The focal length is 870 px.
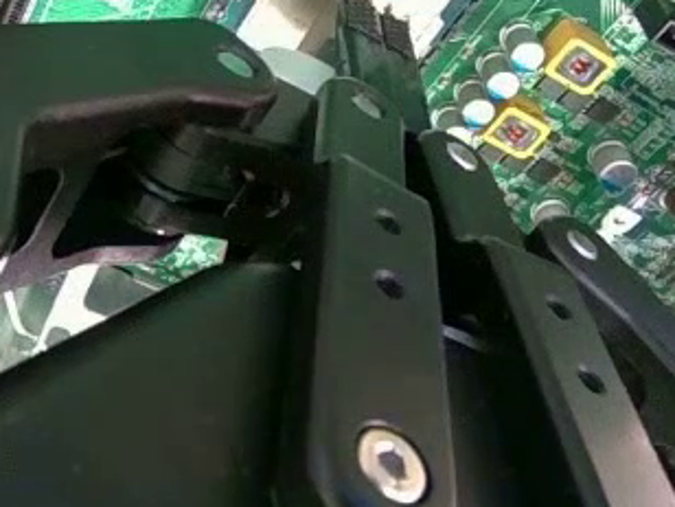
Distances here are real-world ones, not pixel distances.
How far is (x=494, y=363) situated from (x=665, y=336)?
0.034 metres

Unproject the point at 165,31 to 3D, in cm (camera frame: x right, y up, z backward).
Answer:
(-2.2, 2.9, -11.0)

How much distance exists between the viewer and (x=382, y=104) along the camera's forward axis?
126 millimetres

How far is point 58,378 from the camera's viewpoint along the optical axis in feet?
0.215

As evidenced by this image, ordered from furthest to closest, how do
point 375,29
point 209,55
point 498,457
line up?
1. point 375,29
2. point 209,55
3. point 498,457

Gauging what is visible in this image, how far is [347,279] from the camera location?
3.28 inches

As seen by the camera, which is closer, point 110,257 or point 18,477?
point 18,477

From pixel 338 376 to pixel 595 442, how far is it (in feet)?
0.090

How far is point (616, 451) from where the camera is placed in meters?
0.084

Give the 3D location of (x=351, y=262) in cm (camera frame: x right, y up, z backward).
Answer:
(0.1, -0.1, -8.6)

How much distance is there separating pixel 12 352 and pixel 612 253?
125 mm

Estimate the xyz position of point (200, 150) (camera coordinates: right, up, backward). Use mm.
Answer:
(-17, 13, -109)

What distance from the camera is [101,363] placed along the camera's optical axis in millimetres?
69

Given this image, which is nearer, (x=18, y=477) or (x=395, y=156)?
(x=18, y=477)

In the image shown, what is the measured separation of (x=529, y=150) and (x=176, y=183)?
90 millimetres

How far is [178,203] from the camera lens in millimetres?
112

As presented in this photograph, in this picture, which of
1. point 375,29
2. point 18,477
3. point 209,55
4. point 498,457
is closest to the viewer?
point 18,477

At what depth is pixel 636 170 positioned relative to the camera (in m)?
0.181

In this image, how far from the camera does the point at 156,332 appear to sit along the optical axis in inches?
2.93

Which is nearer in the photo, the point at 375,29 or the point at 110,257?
the point at 110,257

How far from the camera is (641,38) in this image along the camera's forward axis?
169 mm

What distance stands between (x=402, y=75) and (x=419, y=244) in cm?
5.9

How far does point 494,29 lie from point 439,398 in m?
0.108
